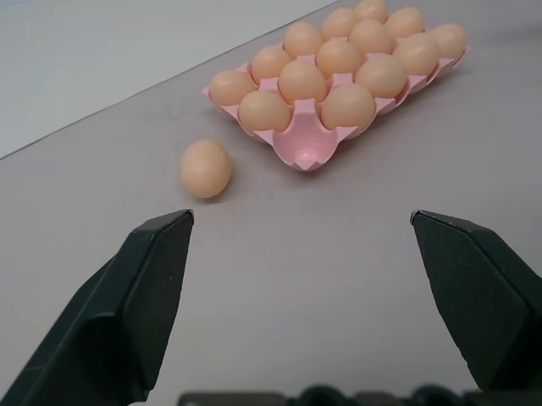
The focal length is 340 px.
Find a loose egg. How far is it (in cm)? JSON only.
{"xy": [205, 169], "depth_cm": 23.4}
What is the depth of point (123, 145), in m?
0.299
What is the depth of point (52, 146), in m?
0.306
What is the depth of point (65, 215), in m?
0.256
